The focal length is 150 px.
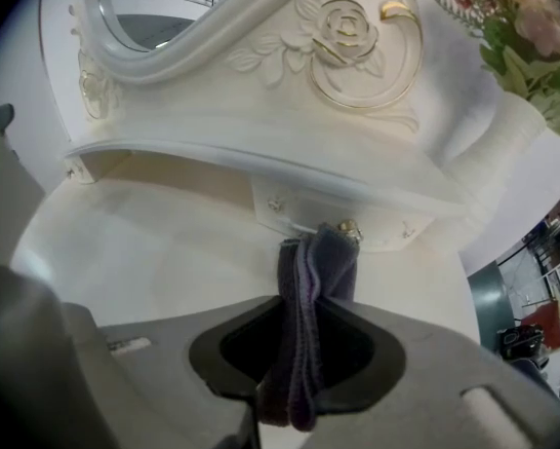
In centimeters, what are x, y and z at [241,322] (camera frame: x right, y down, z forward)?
(-2.0, 4.8, 6.9)

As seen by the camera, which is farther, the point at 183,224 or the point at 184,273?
the point at 183,224

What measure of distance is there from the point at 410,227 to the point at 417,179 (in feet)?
0.146

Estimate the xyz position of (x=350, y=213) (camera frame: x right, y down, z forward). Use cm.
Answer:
(5.3, -0.8, 11.0)

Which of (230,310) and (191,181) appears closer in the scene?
(230,310)

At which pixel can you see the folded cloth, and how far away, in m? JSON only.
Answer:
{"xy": [324, 264], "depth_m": 0.108}

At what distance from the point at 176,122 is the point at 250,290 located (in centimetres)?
18.9

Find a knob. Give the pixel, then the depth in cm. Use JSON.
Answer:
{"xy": [350, 231], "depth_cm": 11.7}

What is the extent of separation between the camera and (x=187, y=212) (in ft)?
0.581

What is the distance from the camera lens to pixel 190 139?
10.2 cm

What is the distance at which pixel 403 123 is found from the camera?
0.133m

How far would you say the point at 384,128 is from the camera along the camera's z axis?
14.4 cm

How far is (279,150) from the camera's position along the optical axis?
0.312 ft

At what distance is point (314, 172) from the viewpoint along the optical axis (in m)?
0.085

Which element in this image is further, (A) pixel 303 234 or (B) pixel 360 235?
(A) pixel 303 234

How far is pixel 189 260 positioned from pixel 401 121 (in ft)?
0.931

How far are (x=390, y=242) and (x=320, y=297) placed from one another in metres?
0.094

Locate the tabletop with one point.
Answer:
(146, 254)

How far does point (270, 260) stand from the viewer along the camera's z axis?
0.146m

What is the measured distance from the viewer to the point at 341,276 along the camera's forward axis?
0.109 meters
